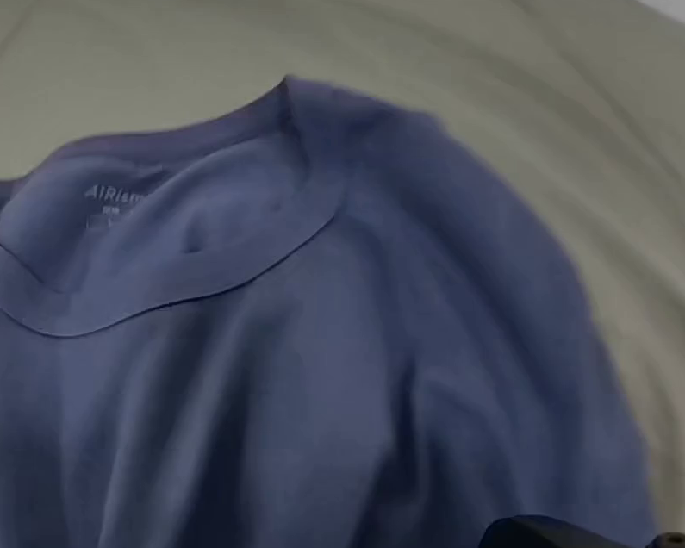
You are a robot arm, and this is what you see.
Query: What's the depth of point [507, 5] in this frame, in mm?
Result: 427 millimetres.
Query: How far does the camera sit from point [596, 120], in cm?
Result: 30.8 centimetres.
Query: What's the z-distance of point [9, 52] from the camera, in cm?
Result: 21.9 centimetres.
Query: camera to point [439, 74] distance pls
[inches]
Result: 11.0 inches.
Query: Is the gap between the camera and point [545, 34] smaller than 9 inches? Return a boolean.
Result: False
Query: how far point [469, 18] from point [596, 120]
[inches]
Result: 5.3 inches.
